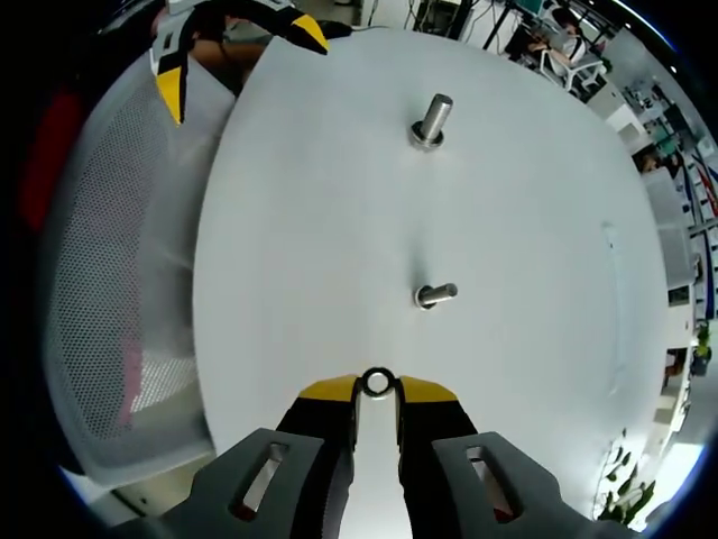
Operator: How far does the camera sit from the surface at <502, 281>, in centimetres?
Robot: 20.5 centimetres
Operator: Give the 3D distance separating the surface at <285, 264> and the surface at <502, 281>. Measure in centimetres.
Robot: 19.9 centimetres
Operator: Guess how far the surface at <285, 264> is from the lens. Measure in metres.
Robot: 0.189 metres
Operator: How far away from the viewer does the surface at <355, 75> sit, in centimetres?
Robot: 24.0 centimetres
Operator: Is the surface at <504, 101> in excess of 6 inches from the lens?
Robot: yes
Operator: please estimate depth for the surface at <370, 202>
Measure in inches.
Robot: 8.1 inches
